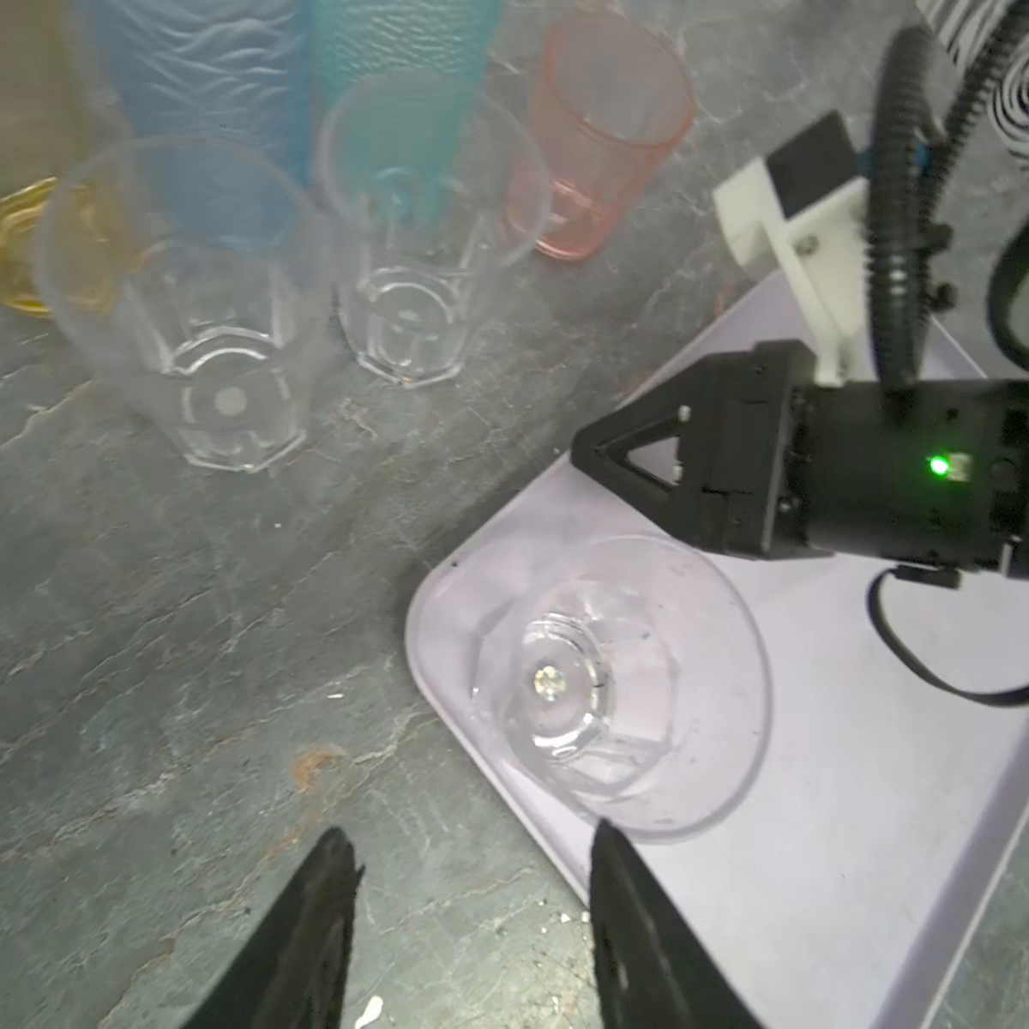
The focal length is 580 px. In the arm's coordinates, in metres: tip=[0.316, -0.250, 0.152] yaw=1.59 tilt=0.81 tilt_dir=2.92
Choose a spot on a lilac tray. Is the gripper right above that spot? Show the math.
Lilac tray: at (860, 801)
Going straight down, the gripper lands at: (381, 777)
Gap right in the picture ~ 0.227 m
Gap up in the picture ~ -0.016 m
Picture right, in the arm's axes = (cos(yaw), sin(yaw)) = (cos(1.59), sin(1.59)) = (-0.019, 1.000)
Picture up, in the arm's axes = (-sin(yaw), cos(yaw)) = (-1.000, -0.019)
Move = gap right * picture right + gap up * picture up = 0.227 * (-0.019, 1.000) + (-0.016) * (-1.000, -0.019) = (0.012, 0.227) m
Target = tip + move = (0.316, -0.250) + (0.012, 0.227) = (0.328, -0.023) m
Distance to move = sqrt(0.012**2 + 0.227**2) = 0.227 m
Lined up (within 0.02 m)? 0.227 >= 0.02, so no
